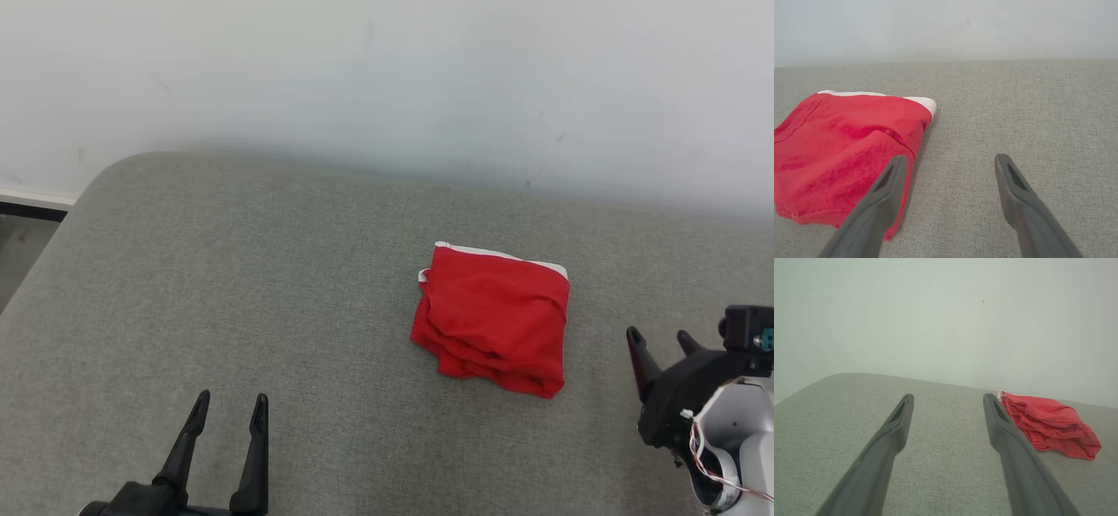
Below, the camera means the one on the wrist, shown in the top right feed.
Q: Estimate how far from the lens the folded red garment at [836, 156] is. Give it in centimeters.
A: 19.1 centimeters
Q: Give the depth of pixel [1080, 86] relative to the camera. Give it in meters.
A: 0.275 meters
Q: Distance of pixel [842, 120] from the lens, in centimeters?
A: 22.7 centimeters
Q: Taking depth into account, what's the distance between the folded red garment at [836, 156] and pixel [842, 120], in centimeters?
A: 4.9 centimeters
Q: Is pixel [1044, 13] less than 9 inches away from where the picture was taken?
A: no
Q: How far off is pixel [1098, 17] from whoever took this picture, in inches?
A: 15.4 inches
